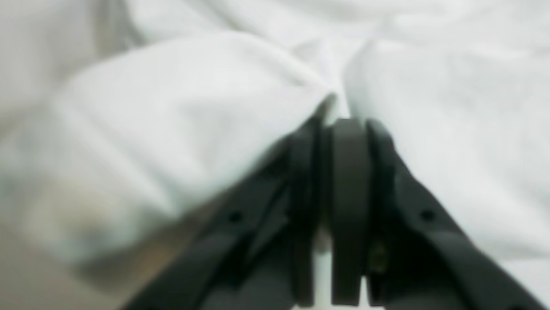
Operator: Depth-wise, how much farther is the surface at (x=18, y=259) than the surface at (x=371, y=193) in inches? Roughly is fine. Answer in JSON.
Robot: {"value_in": 2}
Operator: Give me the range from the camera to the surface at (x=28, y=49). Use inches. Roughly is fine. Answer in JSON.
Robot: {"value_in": 6}
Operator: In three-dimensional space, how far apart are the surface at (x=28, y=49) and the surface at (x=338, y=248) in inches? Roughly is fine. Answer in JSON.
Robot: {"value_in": 5}
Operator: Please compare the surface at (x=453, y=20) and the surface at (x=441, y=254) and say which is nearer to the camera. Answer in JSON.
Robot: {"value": "surface at (x=441, y=254)"}
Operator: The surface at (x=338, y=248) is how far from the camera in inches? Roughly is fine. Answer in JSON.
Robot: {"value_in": 4}
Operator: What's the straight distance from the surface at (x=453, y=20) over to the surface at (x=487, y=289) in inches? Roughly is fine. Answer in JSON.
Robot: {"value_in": 4}
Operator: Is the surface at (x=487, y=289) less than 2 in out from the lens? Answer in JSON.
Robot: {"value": false}
